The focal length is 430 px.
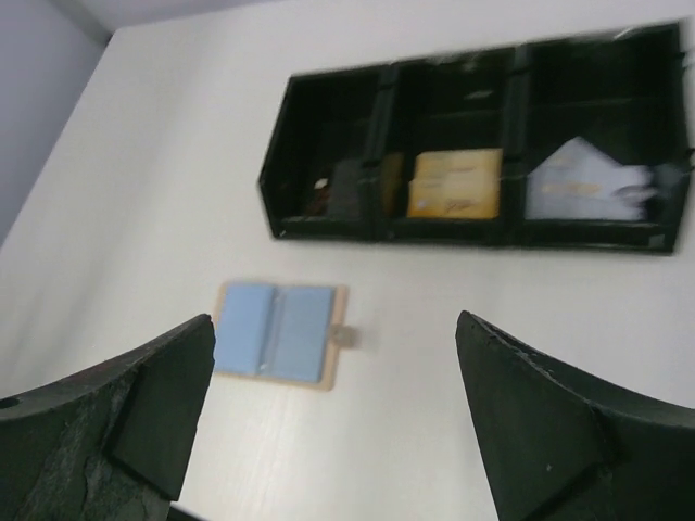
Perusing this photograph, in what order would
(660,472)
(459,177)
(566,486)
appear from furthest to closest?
(459,177)
(566,486)
(660,472)

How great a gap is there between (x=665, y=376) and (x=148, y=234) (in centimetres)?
57.4

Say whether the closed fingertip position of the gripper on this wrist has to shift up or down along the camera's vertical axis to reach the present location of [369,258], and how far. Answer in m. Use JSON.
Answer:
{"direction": "up", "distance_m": 0.026}

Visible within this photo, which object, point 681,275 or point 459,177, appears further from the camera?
point 459,177

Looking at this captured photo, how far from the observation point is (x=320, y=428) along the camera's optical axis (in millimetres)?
388

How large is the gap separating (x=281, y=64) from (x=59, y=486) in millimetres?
614

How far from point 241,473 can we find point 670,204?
42.3 centimetres

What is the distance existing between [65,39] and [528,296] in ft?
3.130

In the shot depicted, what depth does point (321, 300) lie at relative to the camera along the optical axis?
0.435 meters

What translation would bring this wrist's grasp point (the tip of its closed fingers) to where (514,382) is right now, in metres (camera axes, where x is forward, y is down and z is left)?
(-0.049, 0.008, -0.043)

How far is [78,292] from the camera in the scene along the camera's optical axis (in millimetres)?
576

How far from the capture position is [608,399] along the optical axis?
77 millimetres

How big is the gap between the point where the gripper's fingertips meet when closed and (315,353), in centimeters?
27.7

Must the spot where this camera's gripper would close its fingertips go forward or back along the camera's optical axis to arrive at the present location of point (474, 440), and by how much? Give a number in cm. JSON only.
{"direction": "forward", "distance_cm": 19.1}

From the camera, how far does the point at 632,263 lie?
344 mm

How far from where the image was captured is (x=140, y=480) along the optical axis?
0.301ft

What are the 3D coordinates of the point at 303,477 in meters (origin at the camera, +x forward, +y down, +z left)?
(0.379, 0.191, 0.039)

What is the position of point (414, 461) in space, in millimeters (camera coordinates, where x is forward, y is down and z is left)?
(351, 164, -55)

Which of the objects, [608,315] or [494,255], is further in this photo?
[494,255]

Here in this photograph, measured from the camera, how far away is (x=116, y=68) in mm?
750

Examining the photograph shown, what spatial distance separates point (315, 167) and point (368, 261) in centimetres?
13.8

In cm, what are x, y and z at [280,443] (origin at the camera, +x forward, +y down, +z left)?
(39.7, 16.8, 6.2)

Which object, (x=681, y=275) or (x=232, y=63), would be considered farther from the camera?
(x=232, y=63)

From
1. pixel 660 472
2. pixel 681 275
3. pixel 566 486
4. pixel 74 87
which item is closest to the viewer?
pixel 660 472

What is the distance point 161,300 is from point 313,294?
0.205 m

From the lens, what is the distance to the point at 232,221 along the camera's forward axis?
51.8 centimetres

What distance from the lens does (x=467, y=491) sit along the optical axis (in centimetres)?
32.9
